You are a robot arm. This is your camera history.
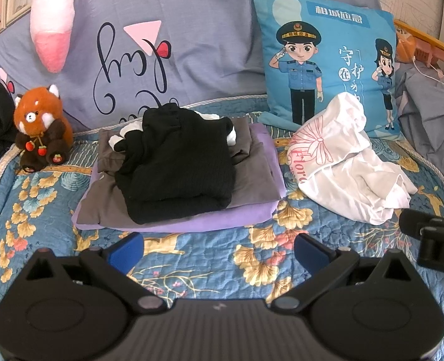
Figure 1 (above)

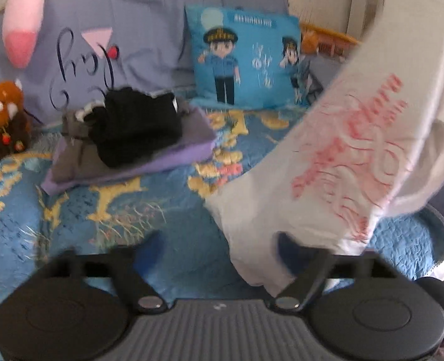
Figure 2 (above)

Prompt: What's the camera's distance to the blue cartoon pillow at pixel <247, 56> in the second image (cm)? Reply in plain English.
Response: The blue cartoon pillow at pixel <247, 56> in the second image lies at roughly 69 centimetres from the camera.

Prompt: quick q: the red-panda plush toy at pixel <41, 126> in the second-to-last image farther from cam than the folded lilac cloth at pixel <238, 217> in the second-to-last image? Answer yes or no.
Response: yes

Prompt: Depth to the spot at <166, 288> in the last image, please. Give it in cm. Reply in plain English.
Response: The distance from the camera to the spot at <166, 288> in the last image comes out to 29 centimetres.

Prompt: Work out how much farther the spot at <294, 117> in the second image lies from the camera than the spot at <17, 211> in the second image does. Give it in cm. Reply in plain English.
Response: Depth-wise, the spot at <294, 117> in the second image exceeds the spot at <17, 211> in the second image by 35 centimetres.

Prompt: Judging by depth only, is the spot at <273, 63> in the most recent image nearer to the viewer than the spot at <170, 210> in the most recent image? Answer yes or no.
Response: no

